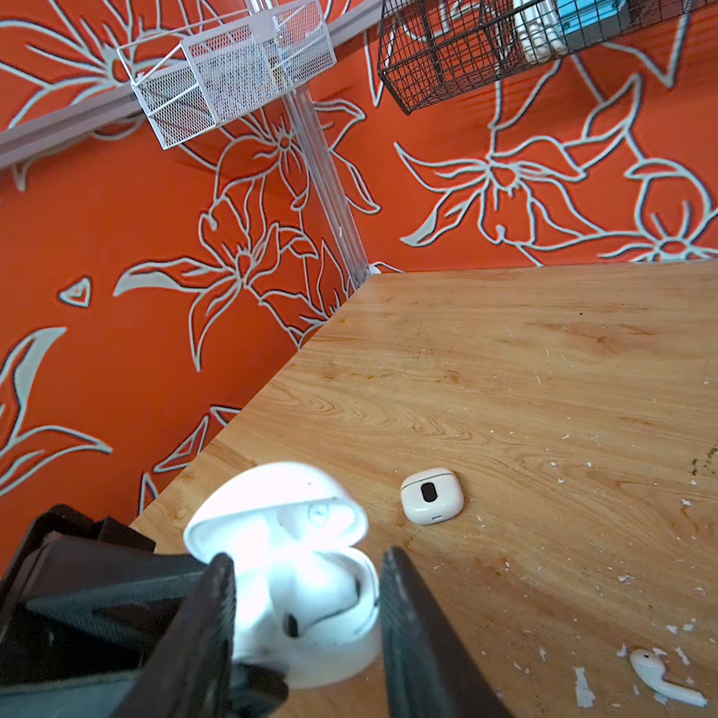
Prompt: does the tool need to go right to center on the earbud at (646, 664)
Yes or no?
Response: Yes.

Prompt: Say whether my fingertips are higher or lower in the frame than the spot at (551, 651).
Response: Higher.

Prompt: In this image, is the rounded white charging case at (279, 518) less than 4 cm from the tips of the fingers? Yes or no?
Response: Yes.

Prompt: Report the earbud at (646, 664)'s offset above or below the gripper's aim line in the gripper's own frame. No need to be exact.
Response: 18 cm down.

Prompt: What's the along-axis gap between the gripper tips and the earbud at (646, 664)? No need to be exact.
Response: Roughly 7 cm.

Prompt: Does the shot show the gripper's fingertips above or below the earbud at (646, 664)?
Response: Above.

